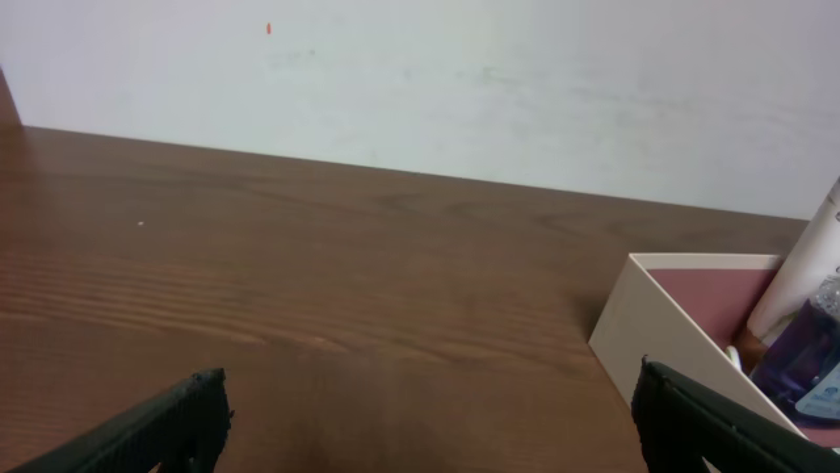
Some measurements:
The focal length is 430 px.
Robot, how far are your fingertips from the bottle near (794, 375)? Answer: 329 millimetres
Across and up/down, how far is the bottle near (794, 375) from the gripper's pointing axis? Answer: right: 257 millimetres; down: 141 millimetres
